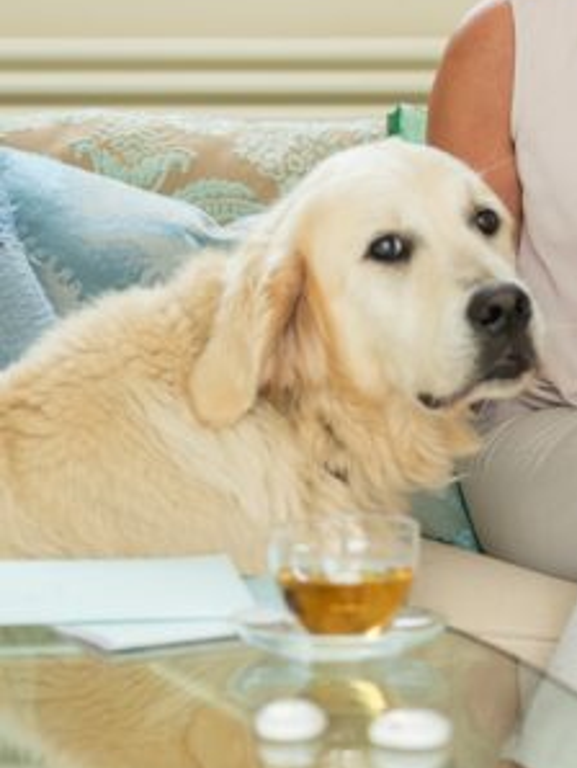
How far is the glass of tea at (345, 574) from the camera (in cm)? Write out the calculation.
Edge pixels: (270, 564), (417, 564)
Actual span ≈ 8.1 cm
Span in pixels = 417 − 270 = 147 px
Focal length ≈ 2960 px
Distance from the camera = focal length × actual span ÷ span in pixels = 2960 × 8.1 ÷ 147 = 163.1 cm
